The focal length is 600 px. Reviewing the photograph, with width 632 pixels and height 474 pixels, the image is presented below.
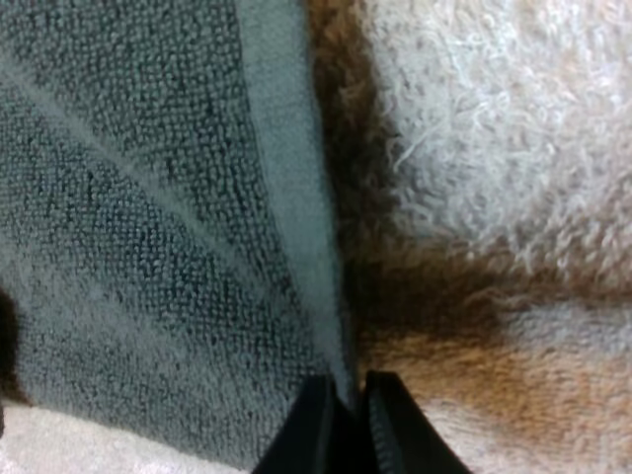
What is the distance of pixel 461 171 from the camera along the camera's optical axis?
0.364 feet

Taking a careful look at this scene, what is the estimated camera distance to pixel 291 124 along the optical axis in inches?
4.63

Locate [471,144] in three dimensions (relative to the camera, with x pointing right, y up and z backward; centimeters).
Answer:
(2.7, 1.8, -10.8)

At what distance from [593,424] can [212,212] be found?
9.1 centimetres

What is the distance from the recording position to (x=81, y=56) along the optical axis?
0.132 m

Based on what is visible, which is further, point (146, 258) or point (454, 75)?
point (146, 258)

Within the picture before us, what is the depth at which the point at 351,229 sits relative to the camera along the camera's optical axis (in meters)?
0.125

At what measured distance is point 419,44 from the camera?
0.344ft

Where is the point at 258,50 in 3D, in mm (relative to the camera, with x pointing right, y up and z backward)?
(-12, 37, -115)

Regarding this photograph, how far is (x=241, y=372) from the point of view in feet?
0.493

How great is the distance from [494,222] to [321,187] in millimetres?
34

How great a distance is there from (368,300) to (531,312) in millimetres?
33

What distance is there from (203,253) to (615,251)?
0.283 ft

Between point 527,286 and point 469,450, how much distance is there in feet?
0.148

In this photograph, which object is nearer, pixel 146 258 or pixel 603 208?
pixel 603 208

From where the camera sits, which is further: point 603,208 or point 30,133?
point 30,133

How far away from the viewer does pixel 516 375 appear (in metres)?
0.125

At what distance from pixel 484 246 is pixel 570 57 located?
0.037 meters

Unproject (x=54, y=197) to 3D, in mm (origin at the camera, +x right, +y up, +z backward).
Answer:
(-69, 13, -155)

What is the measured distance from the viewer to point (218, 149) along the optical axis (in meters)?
0.127

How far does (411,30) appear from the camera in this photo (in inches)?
4.11
